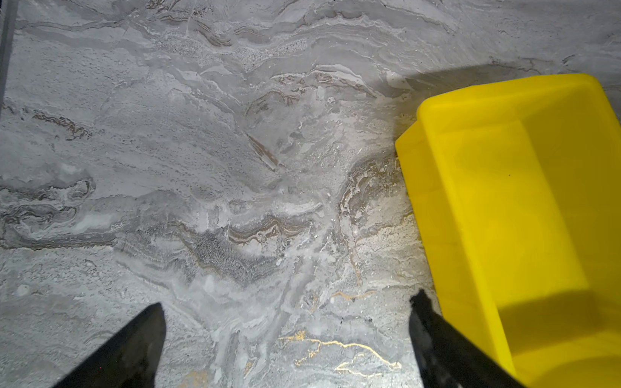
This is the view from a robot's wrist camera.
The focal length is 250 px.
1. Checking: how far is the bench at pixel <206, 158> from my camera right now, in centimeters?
roughly 27.7 cm
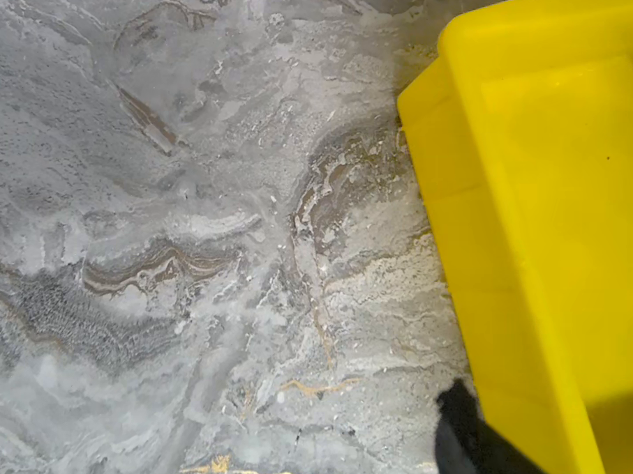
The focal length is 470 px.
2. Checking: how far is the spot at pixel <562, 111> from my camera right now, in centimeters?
roughly 32.2 cm
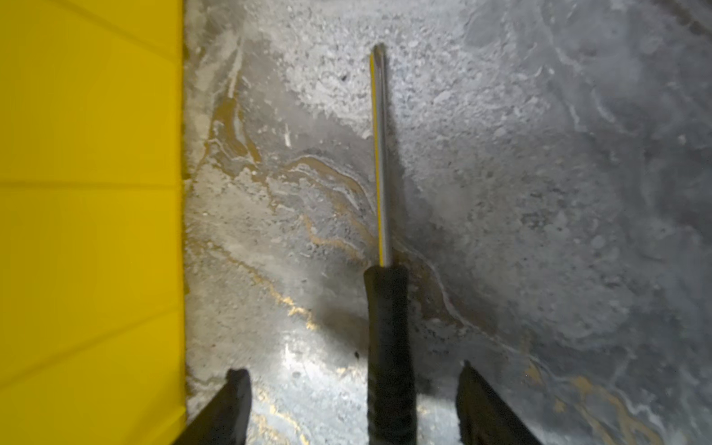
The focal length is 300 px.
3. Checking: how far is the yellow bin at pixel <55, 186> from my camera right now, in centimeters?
roughly 8.4 cm
